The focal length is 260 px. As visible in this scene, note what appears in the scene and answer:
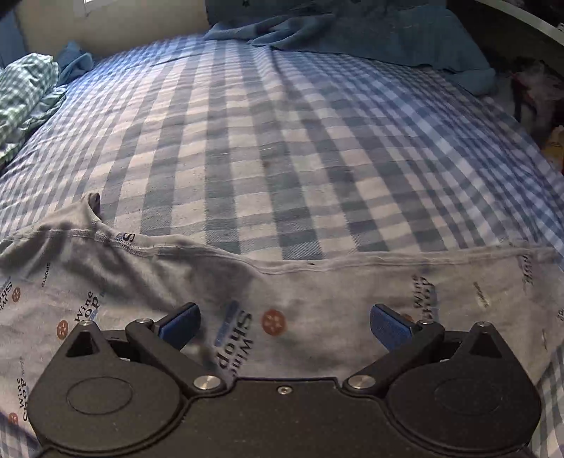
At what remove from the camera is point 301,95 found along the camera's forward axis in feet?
1.216

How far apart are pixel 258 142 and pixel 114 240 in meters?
0.191

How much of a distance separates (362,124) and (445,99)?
313mm

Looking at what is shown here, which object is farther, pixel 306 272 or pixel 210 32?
pixel 210 32

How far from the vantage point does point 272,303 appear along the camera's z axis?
0.170m

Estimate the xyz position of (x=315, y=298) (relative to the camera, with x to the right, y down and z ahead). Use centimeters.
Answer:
(2.1, 3.8, 17.7)

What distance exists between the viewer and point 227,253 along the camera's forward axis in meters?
0.183

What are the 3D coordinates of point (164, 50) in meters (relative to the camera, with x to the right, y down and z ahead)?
(-0.372, -0.592, 0.583)

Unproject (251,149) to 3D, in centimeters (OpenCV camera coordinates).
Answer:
(-3.9, -10.6, 28.3)

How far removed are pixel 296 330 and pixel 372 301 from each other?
0.058 meters

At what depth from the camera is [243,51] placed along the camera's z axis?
1.717ft

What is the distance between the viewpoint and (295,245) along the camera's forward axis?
0.217 metres

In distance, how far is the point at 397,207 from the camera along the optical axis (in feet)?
0.805

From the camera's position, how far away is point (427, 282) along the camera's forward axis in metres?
0.188

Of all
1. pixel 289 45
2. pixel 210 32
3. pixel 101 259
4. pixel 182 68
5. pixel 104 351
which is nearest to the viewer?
pixel 104 351

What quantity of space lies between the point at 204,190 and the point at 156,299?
120 millimetres

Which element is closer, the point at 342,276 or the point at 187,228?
the point at 342,276

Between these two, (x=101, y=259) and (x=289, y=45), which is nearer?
(x=101, y=259)

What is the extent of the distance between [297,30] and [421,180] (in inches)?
23.09

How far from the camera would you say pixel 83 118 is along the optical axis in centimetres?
35.7

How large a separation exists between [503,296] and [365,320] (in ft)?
0.483

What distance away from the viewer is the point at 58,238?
18.1 cm

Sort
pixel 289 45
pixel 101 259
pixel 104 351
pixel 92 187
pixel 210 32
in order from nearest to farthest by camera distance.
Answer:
pixel 104 351
pixel 101 259
pixel 92 187
pixel 289 45
pixel 210 32
